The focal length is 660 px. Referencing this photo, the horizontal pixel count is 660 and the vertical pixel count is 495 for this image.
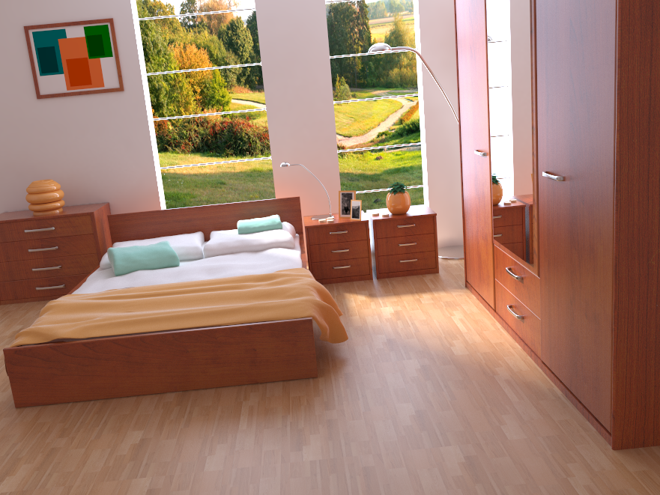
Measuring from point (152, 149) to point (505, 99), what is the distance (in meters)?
2.88

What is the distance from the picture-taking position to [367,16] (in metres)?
6.77

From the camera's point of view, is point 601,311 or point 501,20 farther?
point 501,20

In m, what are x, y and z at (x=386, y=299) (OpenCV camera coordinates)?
(0.36, 0.33, 4.18)

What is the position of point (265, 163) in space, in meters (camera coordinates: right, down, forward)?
(-0.70, -0.91, 7.18)

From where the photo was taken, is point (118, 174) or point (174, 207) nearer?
point (118, 174)

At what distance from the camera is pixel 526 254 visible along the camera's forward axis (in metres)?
3.06

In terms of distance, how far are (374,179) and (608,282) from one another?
4.99 meters

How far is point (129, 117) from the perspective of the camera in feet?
16.3

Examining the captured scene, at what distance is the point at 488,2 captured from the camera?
3.26 m

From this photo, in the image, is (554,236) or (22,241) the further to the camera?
(22,241)

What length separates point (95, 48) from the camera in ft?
15.9

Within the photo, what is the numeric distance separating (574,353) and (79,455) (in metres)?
2.00

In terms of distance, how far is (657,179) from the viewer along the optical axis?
214cm

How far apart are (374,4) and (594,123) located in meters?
4.93

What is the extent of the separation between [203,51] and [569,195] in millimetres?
5208

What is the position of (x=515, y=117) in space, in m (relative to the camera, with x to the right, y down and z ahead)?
(0.84, -0.59, 3.02)

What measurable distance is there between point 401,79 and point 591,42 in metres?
4.76

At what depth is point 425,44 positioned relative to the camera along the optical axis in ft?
16.3

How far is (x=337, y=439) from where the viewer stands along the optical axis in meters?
2.58

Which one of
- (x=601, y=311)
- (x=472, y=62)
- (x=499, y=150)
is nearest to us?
(x=601, y=311)

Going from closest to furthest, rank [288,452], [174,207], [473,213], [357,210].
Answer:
[288,452] → [473,213] → [357,210] → [174,207]

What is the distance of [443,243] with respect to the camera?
5337 millimetres
